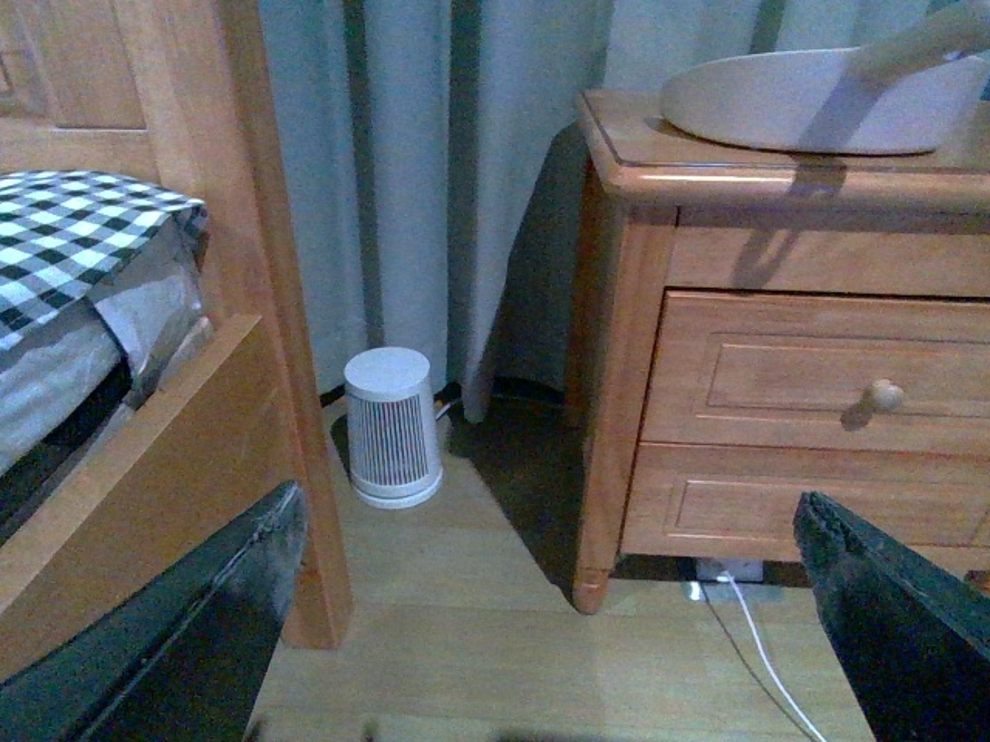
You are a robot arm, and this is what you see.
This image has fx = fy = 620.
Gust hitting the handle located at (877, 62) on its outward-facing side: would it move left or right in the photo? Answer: left
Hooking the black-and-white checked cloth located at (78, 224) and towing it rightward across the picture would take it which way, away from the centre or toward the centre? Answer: toward the centre
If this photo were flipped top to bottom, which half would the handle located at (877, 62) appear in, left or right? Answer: right
